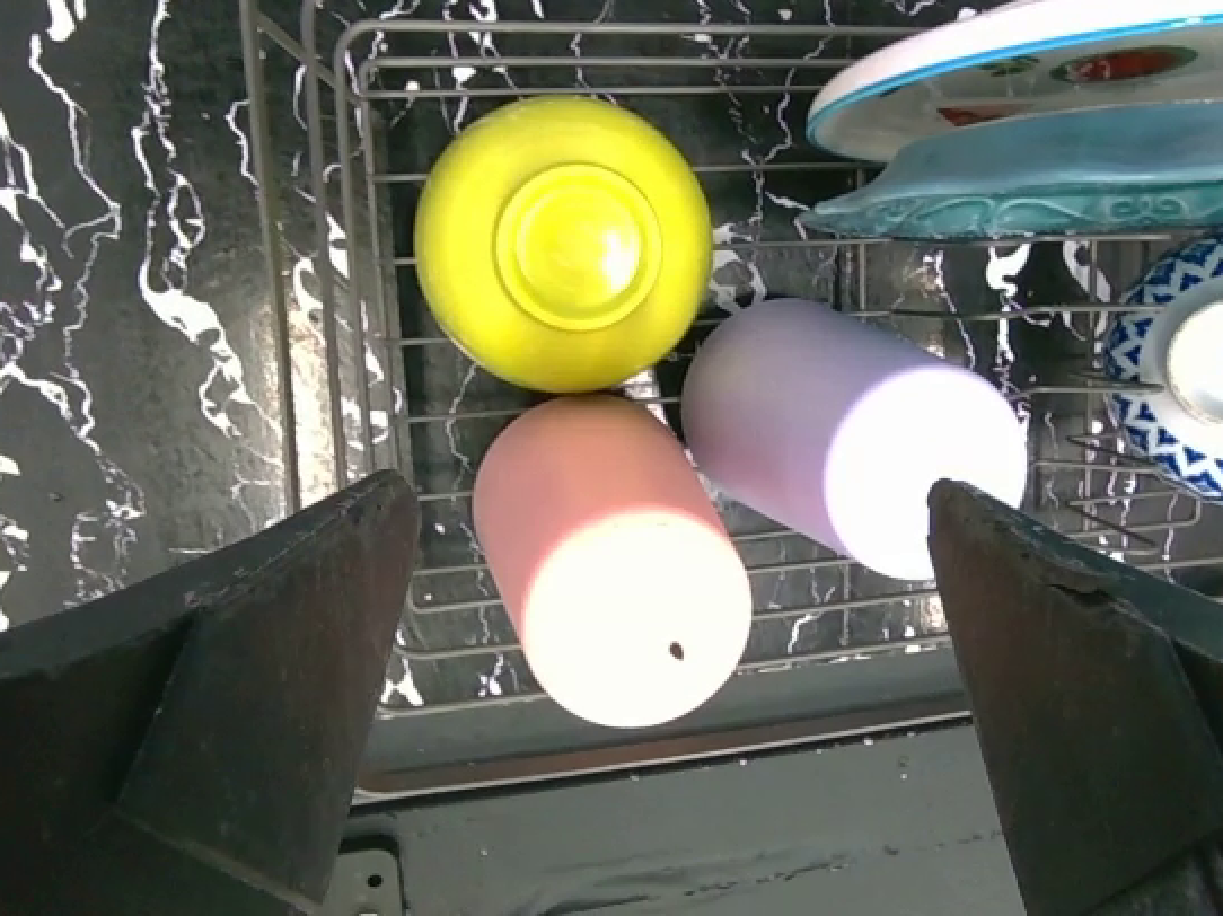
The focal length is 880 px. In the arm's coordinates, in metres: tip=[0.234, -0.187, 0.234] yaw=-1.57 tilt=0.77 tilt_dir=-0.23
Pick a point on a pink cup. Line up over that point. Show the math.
Pink cup: at (610, 556)
Spot straight below the gripper: (579, 383)
Offset right in the picture ≈ -0.002 m
Offset up in the picture ≈ -0.033 m
Picture right, in the arm's axes = (cos(yaw), sin(yaw)) = (cos(-1.57), sin(-1.57)) = (0.001, -1.000)
Picture up, in the arm's axes = (-sin(yaw), cos(yaw)) = (1.000, 0.001)
Move = offset right × picture right + offset up × picture up = -0.002 × (0.001, -1.000) + (-0.033) × (1.000, 0.001) = (-0.033, 0.002) m
Goal = tip + move = (0.234, -0.187) + (-0.033, 0.002) = (0.201, -0.185) m
Length of the move = √((-0.033)² + 0.002²) = 0.033 m
Lined up to begin with (within 0.02 m)? 0.033 ≥ 0.02, so no
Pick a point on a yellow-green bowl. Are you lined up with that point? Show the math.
Yellow-green bowl: at (560, 233)
Spot straight below the gripper: (579, 383)
Offset right in the picture ≈ -0.009 m
Offset up in the picture ≈ 0.051 m
Picture right, in the arm's axes = (cos(yaw), sin(yaw)) = (cos(-1.57), sin(-1.57)) = (0.001, -1.000)
Picture up, in the arm's axes = (-sin(yaw), cos(yaw)) = (1.000, 0.001)
Move = offset right × picture right + offset up × picture up = -0.009 × (0.001, -1.000) + 0.051 × (1.000, 0.001) = (0.051, 0.009) m
Goal = tip + move = (0.234, -0.187) + (0.051, 0.009) = (0.285, -0.178) m
Length of the move = √(0.051² + 0.009²) = 0.052 m
Lined up (within 0.02 m)? 0.052 ≥ 0.02, so no
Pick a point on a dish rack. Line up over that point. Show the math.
Dish rack: at (416, 37)
Spot straight below the gripper: (579, 383)
Offset right in the picture ≈ -0.057 m
Offset up in the picture ≈ 0.129 m
Picture right, in the arm's axes = (cos(yaw), sin(yaw)) = (cos(-1.57), sin(-1.57)) = (0.001, -1.000)
Picture up, in the arm's axes = (-sin(yaw), cos(yaw)) = (1.000, 0.001)
Move = offset right × picture right + offset up × picture up = -0.057 × (0.001, -1.000) + 0.129 × (1.000, 0.001) = (0.129, 0.057) m
Goal = tip + move = (0.234, -0.187) + (0.129, 0.057) = (0.363, -0.130) m
Length of the move = √(0.129² + 0.057²) = 0.141 m
Lined up to begin with (within 0.02 m)? 0.141 ≥ 0.02, so no
